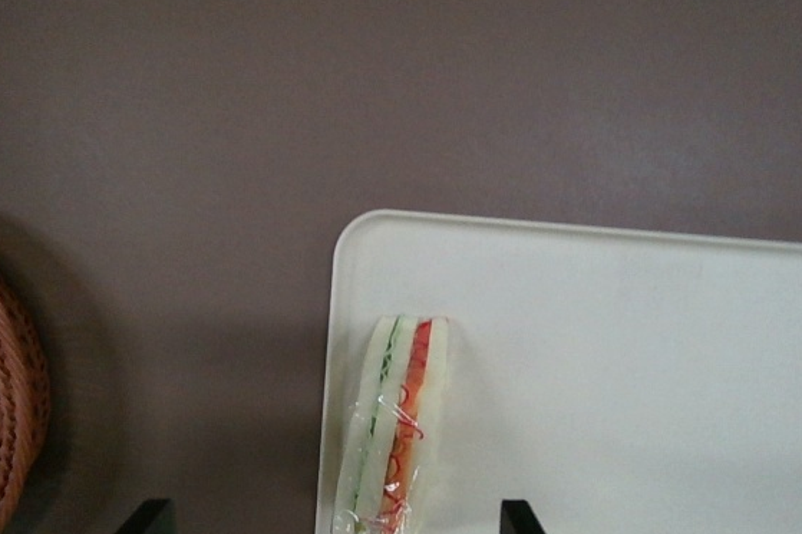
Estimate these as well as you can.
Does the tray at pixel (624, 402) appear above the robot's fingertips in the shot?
Yes.
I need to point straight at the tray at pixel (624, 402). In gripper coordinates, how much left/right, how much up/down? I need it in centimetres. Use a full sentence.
The alignment correction needed for the tray at pixel (624, 402) in the gripper's frame is 16.0 centimetres right and 3.3 centimetres down.
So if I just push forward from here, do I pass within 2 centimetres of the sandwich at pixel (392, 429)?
no
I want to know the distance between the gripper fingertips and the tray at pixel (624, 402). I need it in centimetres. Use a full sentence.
Distance from the claw tips to the tray at pixel (624, 402) is estimated at 25.3 centimetres.
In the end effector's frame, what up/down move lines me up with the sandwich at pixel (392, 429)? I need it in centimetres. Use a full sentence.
In gripper coordinates, the vertical correction needed to align with the sandwich at pixel (392, 429) is 4.6 centimetres down.
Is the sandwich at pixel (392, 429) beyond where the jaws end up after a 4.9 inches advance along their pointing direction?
yes
